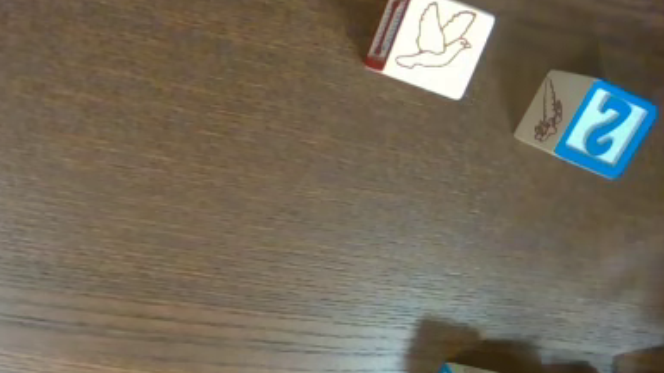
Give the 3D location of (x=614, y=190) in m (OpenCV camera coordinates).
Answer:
(0.123, 0.003, 0.262)

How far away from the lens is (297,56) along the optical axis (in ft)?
0.721

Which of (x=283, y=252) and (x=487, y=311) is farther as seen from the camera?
(x=487, y=311)

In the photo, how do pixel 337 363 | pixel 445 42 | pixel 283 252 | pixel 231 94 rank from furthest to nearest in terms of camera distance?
pixel 337 363 > pixel 283 252 > pixel 231 94 > pixel 445 42

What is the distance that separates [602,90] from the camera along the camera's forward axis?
21.3cm

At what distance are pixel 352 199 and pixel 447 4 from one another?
0.281 feet

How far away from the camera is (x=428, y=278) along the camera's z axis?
259 mm

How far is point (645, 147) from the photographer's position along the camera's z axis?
258 millimetres

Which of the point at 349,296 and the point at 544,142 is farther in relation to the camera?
the point at 349,296

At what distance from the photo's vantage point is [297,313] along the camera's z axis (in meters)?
0.253

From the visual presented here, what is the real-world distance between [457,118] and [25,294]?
0.199 m

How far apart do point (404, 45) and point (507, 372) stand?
176mm

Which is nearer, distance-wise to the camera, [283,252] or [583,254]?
[283,252]

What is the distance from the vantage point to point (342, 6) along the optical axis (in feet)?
0.714

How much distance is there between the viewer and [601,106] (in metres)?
0.214

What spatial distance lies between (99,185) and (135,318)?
6.3 cm

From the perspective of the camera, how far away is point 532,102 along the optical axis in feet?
0.794

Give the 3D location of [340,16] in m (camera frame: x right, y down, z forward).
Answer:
(0.002, -0.064, 0.218)

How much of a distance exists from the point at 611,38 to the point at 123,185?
205mm

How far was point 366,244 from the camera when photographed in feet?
0.815

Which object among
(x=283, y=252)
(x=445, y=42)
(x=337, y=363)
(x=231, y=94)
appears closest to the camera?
(x=445, y=42)

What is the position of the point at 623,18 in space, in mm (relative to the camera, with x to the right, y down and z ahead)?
(114, -66, 239)

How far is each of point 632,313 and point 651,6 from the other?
0.141m
